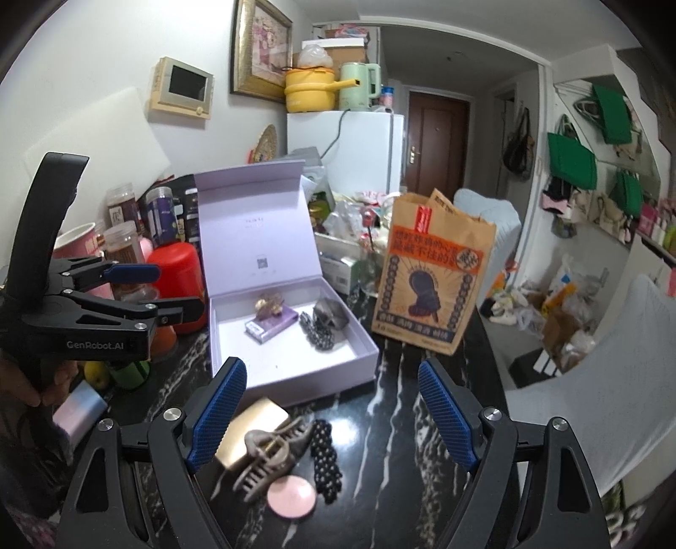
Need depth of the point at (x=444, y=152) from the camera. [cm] Looks like 322.1 cm.
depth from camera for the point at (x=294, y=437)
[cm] Depth: 25.7 cm.
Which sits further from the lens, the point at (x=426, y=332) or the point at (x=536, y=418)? The point at (x=536, y=418), it's more distant.
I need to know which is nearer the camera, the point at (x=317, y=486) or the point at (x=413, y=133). The point at (x=317, y=486) is closest.
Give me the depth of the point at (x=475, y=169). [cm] I'd estimate 295.7 cm.
